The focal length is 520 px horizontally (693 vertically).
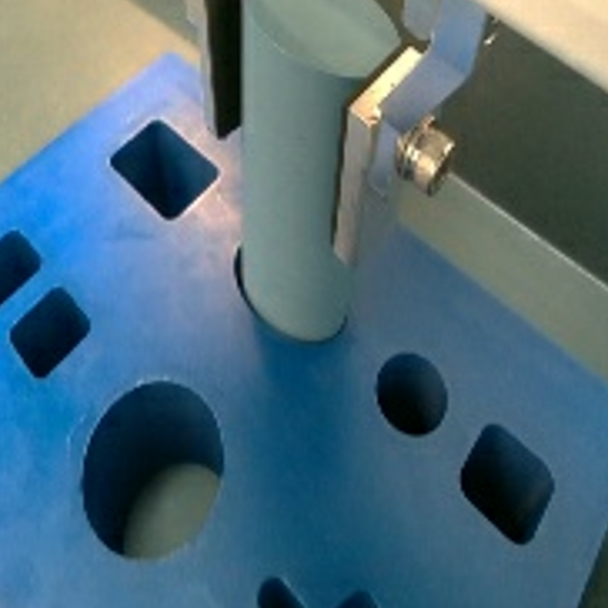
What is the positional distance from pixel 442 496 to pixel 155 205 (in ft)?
0.57

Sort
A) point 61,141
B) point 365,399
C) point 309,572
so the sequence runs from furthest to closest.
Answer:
point 61,141
point 365,399
point 309,572

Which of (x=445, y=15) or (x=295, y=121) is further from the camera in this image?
(x=295, y=121)

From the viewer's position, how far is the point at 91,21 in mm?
350

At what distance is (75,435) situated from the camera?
0.16 metres

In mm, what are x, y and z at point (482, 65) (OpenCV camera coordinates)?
(87, -88, 256)

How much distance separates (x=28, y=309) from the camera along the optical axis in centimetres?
17.9

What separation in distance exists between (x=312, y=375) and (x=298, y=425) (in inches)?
0.55

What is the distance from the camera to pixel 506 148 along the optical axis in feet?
0.86

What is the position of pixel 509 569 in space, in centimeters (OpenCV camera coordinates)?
(5.4, 5.3, 14.4)

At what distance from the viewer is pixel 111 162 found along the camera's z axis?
216 mm

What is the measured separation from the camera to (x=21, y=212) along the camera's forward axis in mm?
201

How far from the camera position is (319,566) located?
0.14 metres

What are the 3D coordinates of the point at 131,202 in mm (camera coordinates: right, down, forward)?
(-69, -30, 202)

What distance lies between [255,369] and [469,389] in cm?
6.8

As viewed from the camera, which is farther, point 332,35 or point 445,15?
point 332,35

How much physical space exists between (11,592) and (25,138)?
22.4cm

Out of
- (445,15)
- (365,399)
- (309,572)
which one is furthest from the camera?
(365,399)

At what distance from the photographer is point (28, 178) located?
0.21 m

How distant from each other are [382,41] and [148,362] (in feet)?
0.35

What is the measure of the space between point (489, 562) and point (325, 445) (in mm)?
49

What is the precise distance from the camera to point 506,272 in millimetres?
256
